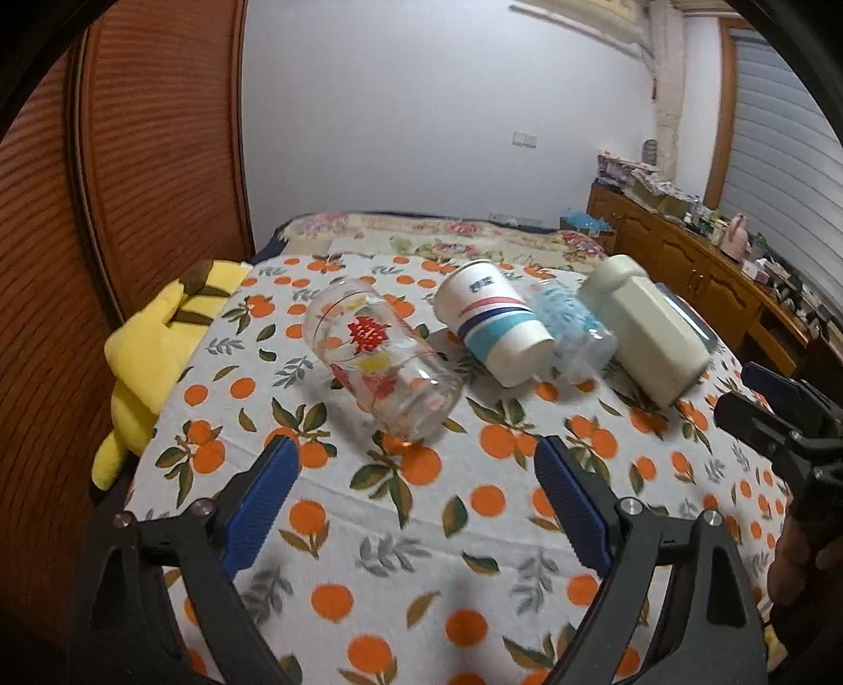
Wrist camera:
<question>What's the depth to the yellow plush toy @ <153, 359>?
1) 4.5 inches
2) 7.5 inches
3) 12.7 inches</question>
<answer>3) 12.7 inches</answer>
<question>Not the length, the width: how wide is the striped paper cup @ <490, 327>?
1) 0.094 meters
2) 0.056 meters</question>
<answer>2) 0.056 meters</answer>
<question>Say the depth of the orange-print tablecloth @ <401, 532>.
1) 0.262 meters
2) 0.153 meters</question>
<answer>2) 0.153 meters</answer>
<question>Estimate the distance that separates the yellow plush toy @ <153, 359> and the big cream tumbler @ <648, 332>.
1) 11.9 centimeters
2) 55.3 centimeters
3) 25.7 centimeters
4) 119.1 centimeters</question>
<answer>2) 55.3 centimeters</answer>
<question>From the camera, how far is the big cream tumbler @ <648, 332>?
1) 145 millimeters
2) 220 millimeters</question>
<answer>2) 220 millimeters</answer>
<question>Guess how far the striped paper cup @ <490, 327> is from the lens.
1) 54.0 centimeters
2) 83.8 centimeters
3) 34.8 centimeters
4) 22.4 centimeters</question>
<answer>4) 22.4 centimeters</answer>
